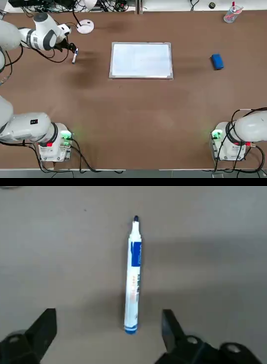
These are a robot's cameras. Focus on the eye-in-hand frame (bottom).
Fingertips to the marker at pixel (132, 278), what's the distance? 2.8 inches
